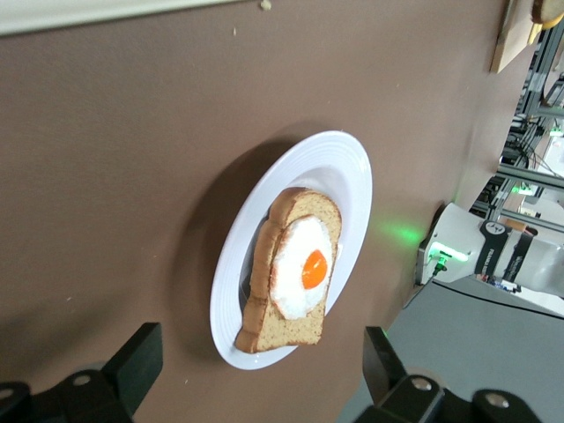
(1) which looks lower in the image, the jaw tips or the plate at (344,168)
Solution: the jaw tips
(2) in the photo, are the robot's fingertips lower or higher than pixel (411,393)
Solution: higher
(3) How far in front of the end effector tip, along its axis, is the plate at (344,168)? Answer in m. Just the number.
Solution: 0.152
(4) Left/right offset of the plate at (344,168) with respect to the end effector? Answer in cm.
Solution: 6.3 right
